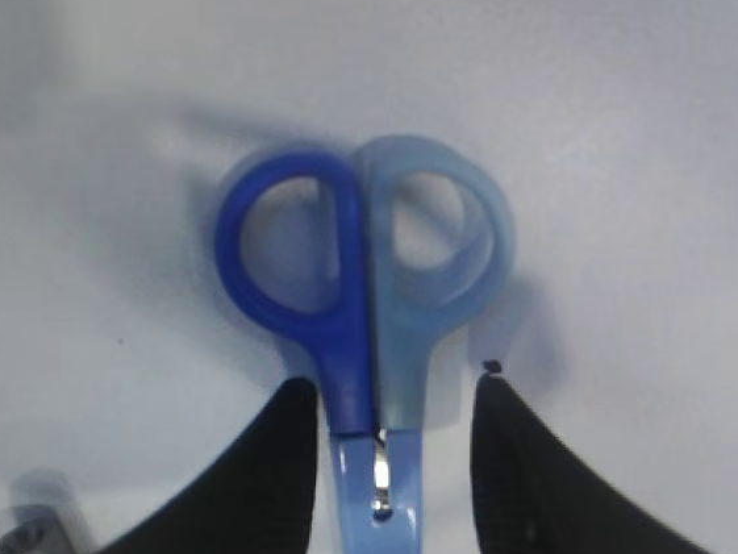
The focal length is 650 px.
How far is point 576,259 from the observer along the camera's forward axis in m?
0.124

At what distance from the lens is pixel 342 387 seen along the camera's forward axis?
12.0 centimetres

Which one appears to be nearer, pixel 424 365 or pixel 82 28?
pixel 82 28

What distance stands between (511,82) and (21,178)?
84 mm

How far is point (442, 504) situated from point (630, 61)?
0.096m

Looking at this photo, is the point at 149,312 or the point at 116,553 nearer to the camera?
the point at 116,553

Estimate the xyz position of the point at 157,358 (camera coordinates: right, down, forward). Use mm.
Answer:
(-40, 15, 123)

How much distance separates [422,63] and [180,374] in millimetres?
72

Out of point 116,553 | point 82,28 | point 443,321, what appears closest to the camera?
point 116,553

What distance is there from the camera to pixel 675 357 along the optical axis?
0.134 m

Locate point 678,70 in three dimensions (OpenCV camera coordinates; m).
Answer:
(0.055, -0.037, 0.113)

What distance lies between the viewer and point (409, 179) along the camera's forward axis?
4.47 inches

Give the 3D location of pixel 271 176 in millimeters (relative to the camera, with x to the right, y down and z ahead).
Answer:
(-16, -17, 110)

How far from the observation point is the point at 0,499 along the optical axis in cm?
13.0

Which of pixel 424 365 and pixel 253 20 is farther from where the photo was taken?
pixel 424 365

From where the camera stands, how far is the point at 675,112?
0.380 feet

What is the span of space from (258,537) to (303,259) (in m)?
0.054

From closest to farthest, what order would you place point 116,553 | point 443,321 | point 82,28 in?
point 116,553
point 82,28
point 443,321

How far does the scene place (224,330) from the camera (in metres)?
0.122

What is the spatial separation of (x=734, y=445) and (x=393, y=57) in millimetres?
112

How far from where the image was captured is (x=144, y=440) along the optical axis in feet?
0.423

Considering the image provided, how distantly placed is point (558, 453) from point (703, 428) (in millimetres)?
69

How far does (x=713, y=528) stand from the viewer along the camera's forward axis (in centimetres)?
15.1
